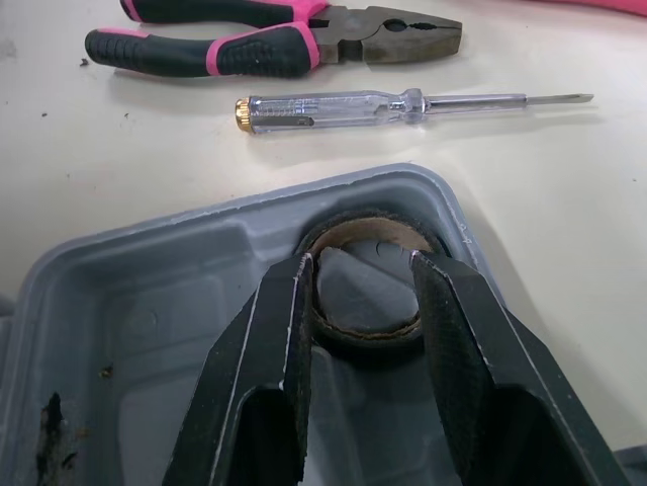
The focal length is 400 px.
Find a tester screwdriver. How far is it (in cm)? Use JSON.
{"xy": [334, 104], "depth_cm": 14.4}
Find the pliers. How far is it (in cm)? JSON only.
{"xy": [272, 52], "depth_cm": 14.6}
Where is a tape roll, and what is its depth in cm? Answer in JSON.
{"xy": [369, 229], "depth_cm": 11.0}
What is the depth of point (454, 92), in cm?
15.1
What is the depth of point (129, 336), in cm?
10.9
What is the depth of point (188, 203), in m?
0.135
